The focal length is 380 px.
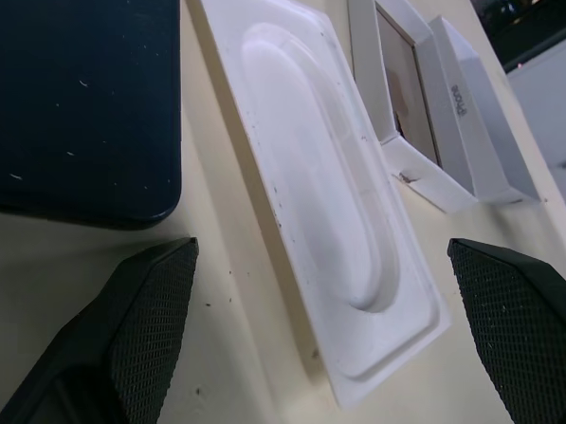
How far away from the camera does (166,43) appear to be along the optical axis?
0.360 feet

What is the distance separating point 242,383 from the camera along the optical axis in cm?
10.6

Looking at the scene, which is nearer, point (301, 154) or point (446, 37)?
point (301, 154)

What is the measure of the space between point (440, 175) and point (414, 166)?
2.1 cm

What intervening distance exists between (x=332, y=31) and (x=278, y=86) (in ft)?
0.203

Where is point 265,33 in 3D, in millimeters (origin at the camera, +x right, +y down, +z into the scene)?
(-8, -79, 166)

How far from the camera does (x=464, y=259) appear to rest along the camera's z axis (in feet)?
0.313

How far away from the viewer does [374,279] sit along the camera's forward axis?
0.522ft

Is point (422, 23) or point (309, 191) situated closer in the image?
point (309, 191)

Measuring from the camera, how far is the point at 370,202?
0.175 metres

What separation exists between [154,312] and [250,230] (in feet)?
0.195

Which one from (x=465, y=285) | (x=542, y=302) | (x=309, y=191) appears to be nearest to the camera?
(x=542, y=302)

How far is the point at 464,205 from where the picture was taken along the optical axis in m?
0.262

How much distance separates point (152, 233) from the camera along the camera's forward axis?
98 mm

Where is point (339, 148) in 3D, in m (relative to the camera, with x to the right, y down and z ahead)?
(0.028, -0.031, 0.181)

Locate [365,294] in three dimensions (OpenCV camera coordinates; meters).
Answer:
(0.034, 0.034, 0.151)

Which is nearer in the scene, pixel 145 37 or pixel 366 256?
pixel 145 37

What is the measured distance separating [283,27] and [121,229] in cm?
12.9

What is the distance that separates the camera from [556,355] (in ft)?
0.198

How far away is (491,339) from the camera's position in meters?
0.080

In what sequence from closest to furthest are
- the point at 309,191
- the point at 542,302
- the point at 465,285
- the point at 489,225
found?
the point at 542,302 → the point at 465,285 → the point at 309,191 → the point at 489,225

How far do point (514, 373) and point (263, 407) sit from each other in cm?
6.9

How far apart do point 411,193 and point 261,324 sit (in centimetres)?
16.7
